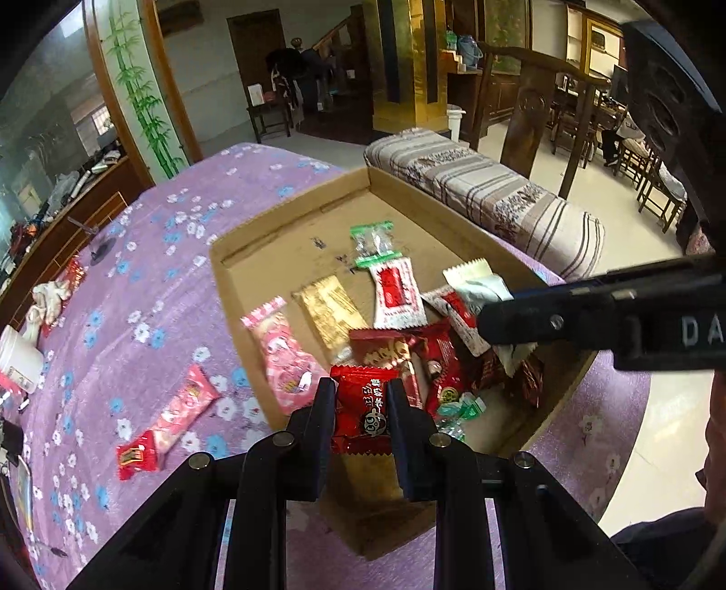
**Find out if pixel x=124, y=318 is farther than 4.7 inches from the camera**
Yes

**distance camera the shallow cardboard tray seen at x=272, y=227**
11.3 inches

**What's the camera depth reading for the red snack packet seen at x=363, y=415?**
4.3 inches

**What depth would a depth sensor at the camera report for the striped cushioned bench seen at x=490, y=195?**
22.2 inches

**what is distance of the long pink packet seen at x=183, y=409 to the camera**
6.9 inches

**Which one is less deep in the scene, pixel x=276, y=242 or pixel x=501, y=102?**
Pixel x=276, y=242

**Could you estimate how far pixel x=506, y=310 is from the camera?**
3.8 inches

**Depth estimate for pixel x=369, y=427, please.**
4.2 inches

